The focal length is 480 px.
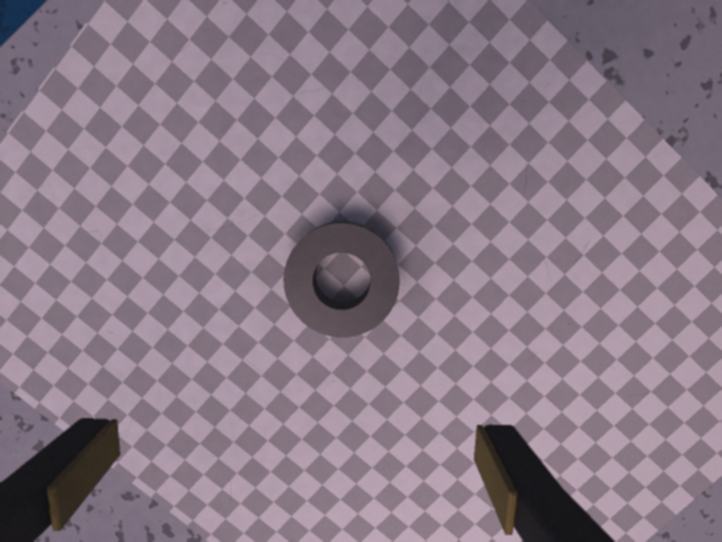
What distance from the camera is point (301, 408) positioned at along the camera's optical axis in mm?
295

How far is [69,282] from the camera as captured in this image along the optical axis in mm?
282

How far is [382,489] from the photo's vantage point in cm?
30.4

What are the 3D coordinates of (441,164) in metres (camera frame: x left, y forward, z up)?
(-0.045, 0.268, 0.060)

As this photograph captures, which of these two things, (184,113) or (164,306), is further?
(164,306)

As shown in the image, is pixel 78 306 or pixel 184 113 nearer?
pixel 184 113

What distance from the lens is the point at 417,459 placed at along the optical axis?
0.985ft

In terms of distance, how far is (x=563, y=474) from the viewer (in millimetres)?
301

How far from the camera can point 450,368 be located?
289 mm

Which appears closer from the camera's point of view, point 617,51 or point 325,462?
point 617,51

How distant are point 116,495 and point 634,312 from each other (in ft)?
1.120

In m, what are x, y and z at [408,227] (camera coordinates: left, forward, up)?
(-0.027, 0.274, 0.025)

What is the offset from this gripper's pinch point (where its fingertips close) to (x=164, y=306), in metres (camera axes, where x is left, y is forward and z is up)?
(0.103, 0.175, 0.017)

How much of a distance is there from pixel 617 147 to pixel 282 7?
0.648 ft

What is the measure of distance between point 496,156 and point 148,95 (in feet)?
0.641

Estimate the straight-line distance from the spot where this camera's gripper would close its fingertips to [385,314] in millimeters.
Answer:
158

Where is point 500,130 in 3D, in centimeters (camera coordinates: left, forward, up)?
(-7.7, 26.4, 7.8)

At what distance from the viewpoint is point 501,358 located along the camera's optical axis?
0.288m

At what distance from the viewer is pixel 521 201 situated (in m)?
0.271

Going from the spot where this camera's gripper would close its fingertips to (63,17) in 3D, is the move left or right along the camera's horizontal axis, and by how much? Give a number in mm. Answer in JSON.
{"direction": "left", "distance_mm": 145}

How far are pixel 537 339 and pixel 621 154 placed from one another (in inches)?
4.50

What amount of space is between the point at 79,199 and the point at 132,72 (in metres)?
0.077

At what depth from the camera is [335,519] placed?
1.013ft

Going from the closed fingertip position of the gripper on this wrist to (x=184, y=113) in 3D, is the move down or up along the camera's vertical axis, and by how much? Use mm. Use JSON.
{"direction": "up", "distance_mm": 125}

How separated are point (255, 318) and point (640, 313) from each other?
22.7 cm
